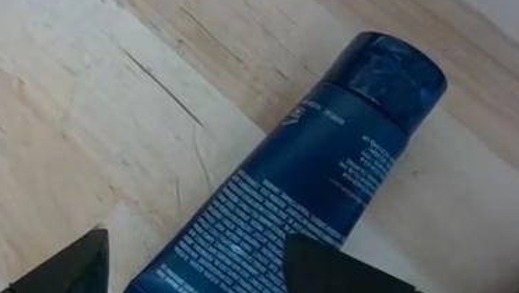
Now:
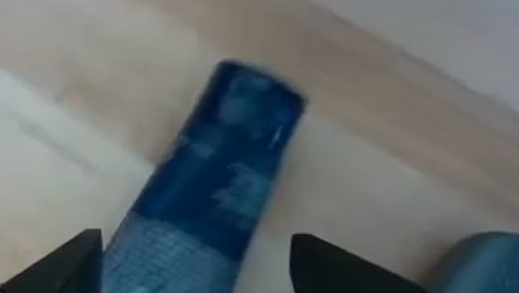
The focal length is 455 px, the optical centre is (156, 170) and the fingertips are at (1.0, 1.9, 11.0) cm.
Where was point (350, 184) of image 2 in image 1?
[461, 183]
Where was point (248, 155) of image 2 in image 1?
[377, 131]
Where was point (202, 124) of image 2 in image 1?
[334, 91]
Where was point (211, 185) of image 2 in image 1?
[338, 154]
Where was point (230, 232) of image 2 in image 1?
[342, 205]
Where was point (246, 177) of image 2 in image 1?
[374, 152]
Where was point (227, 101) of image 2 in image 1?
[365, 73]
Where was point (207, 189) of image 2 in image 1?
[333, 157]
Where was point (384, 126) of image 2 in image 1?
[507, 132]
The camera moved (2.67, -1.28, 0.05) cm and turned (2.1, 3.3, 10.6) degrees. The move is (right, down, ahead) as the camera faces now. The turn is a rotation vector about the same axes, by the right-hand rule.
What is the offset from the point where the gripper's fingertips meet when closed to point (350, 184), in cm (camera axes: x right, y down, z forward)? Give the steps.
Same point in image 1: (461, 183)
Lens distortion: small
With the camera's turn undone = (461, 183) rotated by (-2.1, -3.3, -10.6) degrees = (423, 147)
Disparity in x = 423 − 350 = 73 px
Pixels from centre = 423 − 156 = 267 px
Depth = (focal length × move right − pixels from centre × move ahead) ÷ disparity = (455 × 2.67 − 267 × 0.05) ÷ 73 = (1214.85 − 13.35) ÷ 73 = 1201.5 ÷ 73 = 16.5 cm
Right of the camera = (x − centre x) × depth ÷ focal length = (350 − 156) × 16.5 ÷ 455 = 7.0 cm
Down from the camera = (y − centre y) × depth ÷ focal length = (184 − 170) × 16.5 ÷ 455 = 0.5 cm
From the fingertips = (right, down, depth) − fingertips = (7.0, 0.5, 16.5) − (1.0, 1.9, 11.0) = (6.0, -1.4, 5.5) cm
Would closing now pinch that exact spot? no
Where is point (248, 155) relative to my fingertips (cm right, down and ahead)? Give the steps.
Same point in image 1: (377, 131)
Lens distortion: small
With the camera's turn undone = (377, 131) rotated by (-2.1, -3.3, -10.6) degrees = (336, 112)
Disparity in x = 336 − 248 = 88 px
Pixels from centre = 336 − 156 = 180 px
Depth = (focal length × move right − pixels from centre × move ahead) ÷ disparity = (455 × 2.67 − 180 × 0.05) ÷ 88 = (1214.85 − 9) ÷ 88 = 1205.85 ÷ 88 = 13.7 cm
Right of the camera = (x − centre x) × depth ÷ focal length = (248 − 156) × 13.7 ÷ 455 = 2.8 cm
Down from the camera = (y − centre y) × depth ÷ focal length = (155 − 170) × 13.7 ÷ 455 = -0.5 cm
From the fingertips = (right, down, depth) − fingertips = (2.8, -0.5, 13.7) − (1.0, 1.9, 11.0) = (1.8, -2.4, 2.7) cm
Would closing now pinch that exact spot? no
